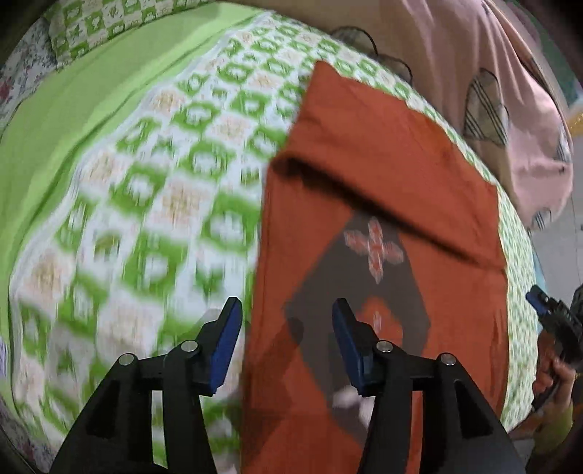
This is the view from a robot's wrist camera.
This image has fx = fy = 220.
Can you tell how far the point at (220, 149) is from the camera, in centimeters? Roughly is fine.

18 centimeters

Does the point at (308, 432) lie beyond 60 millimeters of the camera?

Yes

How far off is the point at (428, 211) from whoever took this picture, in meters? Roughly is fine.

0.25 meters

